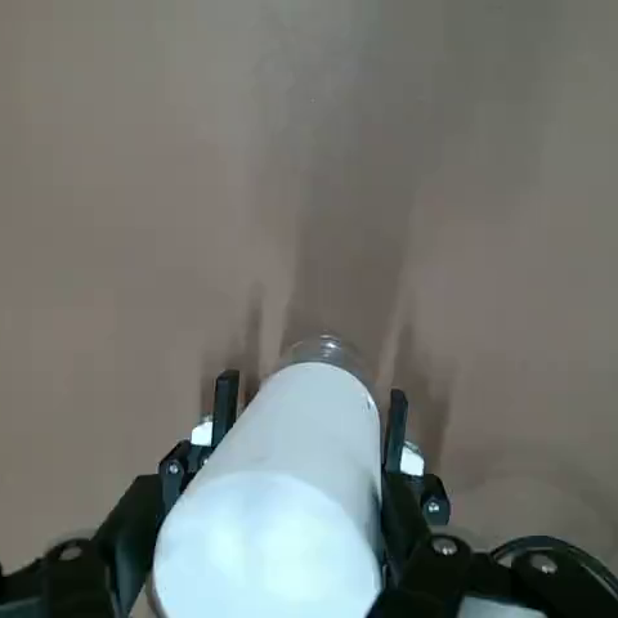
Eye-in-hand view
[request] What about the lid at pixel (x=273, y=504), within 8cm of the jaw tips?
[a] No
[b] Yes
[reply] b
